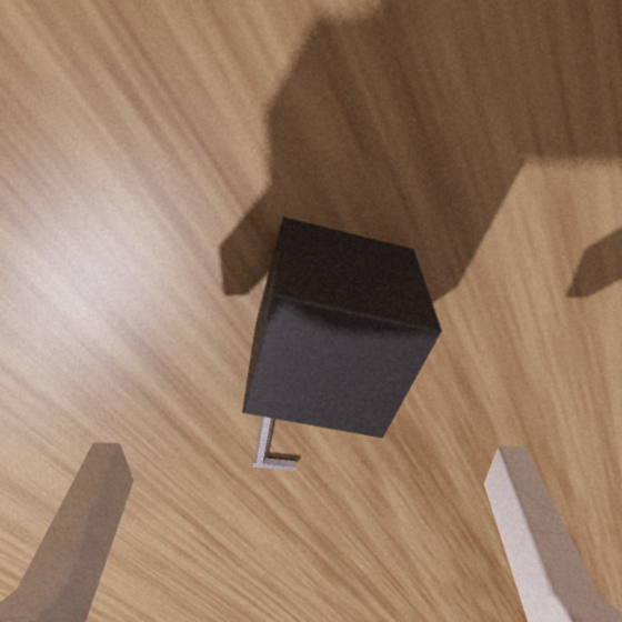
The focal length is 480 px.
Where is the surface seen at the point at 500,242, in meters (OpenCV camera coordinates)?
(0.047, -0.017, 0.121)

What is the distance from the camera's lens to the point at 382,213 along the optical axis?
11.6cm

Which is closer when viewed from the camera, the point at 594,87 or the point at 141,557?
the point at 594,87

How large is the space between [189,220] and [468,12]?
0.073m

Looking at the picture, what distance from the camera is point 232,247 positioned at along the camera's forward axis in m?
0.122

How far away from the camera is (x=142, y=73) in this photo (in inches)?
3.86

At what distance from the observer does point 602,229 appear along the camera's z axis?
11.9cm

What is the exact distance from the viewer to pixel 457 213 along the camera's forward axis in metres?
0.116

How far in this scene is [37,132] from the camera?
0.105 meters

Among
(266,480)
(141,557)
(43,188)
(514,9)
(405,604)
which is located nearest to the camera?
(514,9)

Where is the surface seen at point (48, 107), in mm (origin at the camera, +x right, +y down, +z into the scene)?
(-55, -43, 102)

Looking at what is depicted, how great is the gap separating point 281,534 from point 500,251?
14.8 cm

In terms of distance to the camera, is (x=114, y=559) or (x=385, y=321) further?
(x=114, y=559)

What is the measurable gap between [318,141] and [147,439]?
0.116m

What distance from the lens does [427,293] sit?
4.14 inches

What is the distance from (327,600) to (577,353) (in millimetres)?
177

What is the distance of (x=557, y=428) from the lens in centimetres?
16.2
